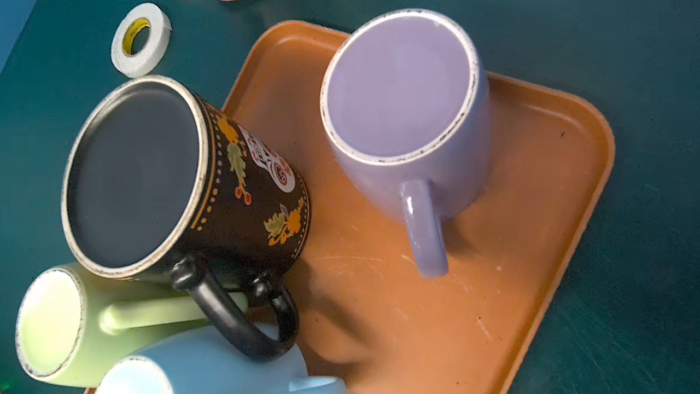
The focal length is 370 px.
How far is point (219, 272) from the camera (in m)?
0.21
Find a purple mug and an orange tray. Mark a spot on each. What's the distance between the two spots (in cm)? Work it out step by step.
Purple mug: pixel (404, 103), depth ≈ 16.6 cm
Orange tray: pixel (422, 342), depth ≈ 22.7 cm
Offset in the image plane ≈ 12.0 cm
Depth offset = 22.7 - 16.6 = 6.1 cm
Total distance = sqrt(offset in the image plane^2 + depth offset^2) = sqrt(12.0^2 + 6.1^2) = 13.5 cm
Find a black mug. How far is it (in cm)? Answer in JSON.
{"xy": [185, 206], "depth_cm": 17.4}
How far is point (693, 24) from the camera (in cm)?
20.6
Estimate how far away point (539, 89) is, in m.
0.22
